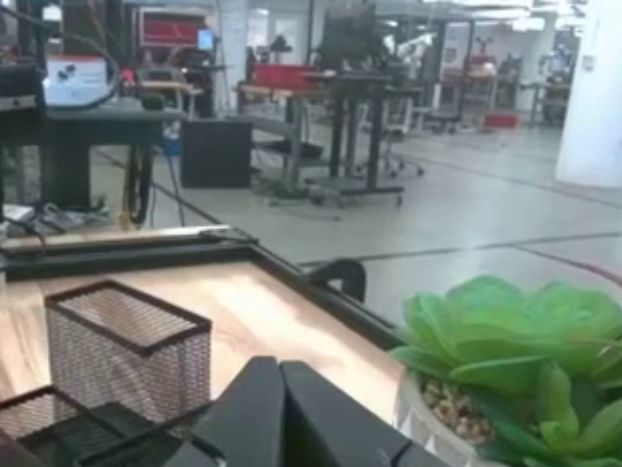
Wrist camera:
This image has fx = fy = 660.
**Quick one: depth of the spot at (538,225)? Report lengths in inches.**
188.5 in

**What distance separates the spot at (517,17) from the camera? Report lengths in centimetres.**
555.0 cm

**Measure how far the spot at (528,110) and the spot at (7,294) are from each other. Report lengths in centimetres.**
561.0 cm

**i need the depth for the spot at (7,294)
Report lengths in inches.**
25.8 in

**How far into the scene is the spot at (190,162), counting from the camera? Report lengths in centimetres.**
504.1 cm

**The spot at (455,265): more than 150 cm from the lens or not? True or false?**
true

